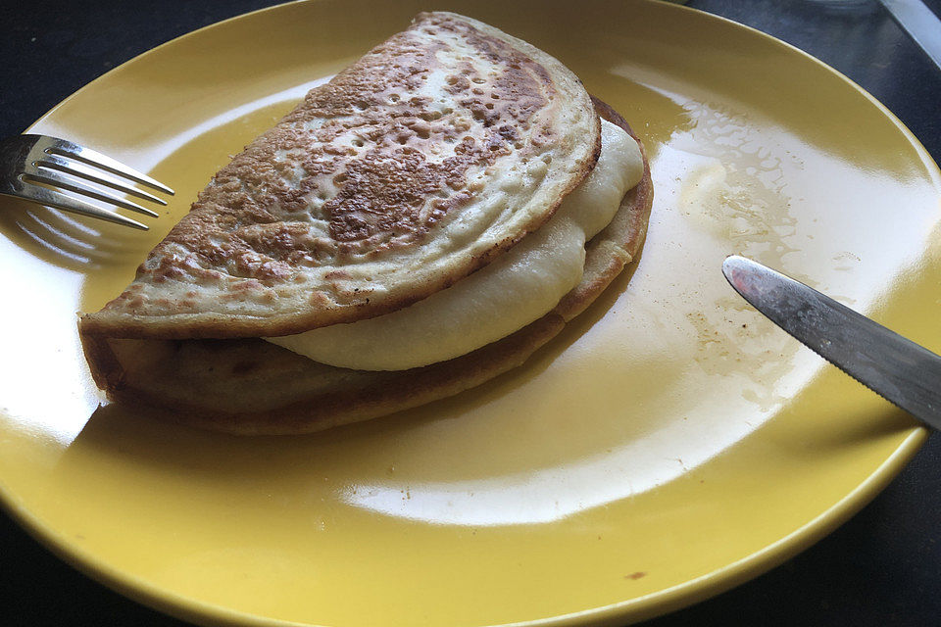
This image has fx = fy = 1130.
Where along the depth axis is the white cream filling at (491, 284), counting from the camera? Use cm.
27.2 centimeters
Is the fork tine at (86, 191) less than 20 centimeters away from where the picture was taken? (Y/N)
N
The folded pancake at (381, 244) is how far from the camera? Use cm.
26.7 centimeters
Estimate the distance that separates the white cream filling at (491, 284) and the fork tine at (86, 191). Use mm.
120 millimeters
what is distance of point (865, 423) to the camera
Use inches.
9.5 inches
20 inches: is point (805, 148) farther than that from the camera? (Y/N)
N
